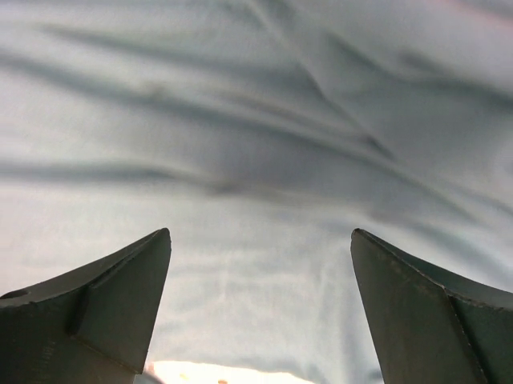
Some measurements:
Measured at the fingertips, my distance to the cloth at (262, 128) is 5.2cm.
